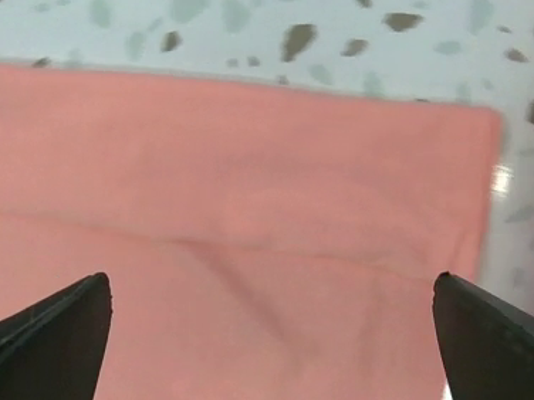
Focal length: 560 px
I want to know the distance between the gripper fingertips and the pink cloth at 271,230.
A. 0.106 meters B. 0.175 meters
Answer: B
